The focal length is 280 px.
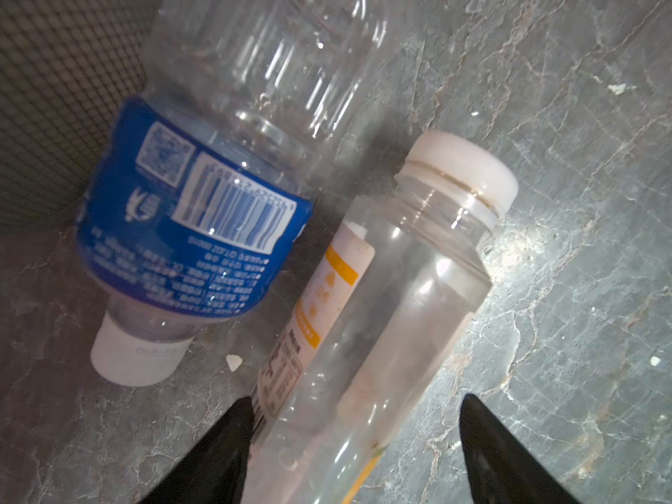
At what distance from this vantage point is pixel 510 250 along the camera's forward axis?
5.14 inches

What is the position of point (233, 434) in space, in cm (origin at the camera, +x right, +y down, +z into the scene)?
(-2.8, 4.8, 8.2)

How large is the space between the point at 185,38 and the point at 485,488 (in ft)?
0.46

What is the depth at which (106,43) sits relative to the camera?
94mm

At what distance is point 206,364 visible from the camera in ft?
0.51

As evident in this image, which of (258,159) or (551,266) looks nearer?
(258,159)

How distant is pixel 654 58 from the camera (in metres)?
0.11

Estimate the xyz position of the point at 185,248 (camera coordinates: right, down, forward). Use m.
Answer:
(-0.041, -0.001, 0.081)

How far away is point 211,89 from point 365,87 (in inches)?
2.95

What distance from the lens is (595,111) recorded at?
0.12m

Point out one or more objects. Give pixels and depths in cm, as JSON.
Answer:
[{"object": "orange-striped label", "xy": [324, 301], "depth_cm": 9.0}, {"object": "blue-labelled bottle", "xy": [201, 228], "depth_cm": 8.0}]

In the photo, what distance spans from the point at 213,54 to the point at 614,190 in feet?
0.55

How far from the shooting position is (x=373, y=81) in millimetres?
125

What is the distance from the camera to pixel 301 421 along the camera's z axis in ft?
0.31

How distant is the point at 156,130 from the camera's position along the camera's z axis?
74 mm

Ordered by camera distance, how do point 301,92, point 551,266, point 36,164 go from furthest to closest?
point 551,266 > point 36,164 > point 301,92

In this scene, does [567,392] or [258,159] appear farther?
[567,392]

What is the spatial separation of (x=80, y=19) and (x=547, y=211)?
18.2cm
